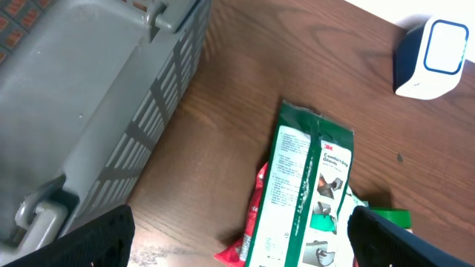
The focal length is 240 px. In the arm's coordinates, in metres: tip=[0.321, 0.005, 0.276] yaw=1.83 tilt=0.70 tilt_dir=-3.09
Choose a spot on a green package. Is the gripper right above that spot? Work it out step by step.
Green package: pixel (294, 241)
Spot straight below the gripper: (205, 196)
Gap right in the picture ≈ 0.122 m
Gap up in the picture ≈ -0.058 m
Picture right, in the arm's axes = (cos(yaw), sin(yaw)) = (cos(1.83), sin(1.83)) = (-0.256, 0.967)
Picture up, in the arm's axes = (-sin(yaw), cos(yaw)) = (-0.967, -0.256)
Move = gap right · picture right + gap up · picture up = 0.122 · (-0.256, 0.967) + (-0.058) · (-0.967, -0.256) = (0.025, 0.133) m
Goal = tip + move = (0.321, 0.005) + (0.025, 0.133) = (0.346, 0.138) m
Length of the move = √(0.025² + 0.133²) = 0.135 m
Lined up (within 0.02 m)? 0.135 ≥ 0.02, so no
